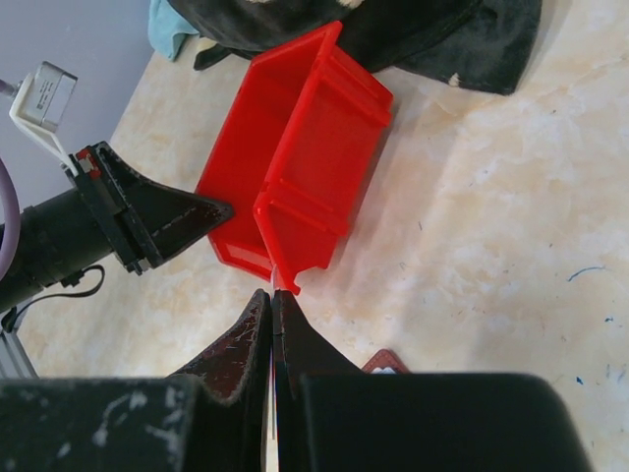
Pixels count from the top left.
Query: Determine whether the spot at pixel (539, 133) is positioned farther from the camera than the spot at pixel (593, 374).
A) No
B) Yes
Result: B
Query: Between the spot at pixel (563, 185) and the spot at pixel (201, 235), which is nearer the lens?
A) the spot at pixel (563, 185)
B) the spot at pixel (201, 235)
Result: A
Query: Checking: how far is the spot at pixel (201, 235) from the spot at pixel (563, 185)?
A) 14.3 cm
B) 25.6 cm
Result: B
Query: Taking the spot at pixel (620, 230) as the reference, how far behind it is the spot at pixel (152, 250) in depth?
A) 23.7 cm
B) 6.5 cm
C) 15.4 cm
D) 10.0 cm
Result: B
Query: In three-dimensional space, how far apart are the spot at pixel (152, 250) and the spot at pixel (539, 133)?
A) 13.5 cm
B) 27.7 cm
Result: B
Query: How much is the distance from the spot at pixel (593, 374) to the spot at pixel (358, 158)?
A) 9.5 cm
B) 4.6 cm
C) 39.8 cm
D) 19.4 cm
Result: D
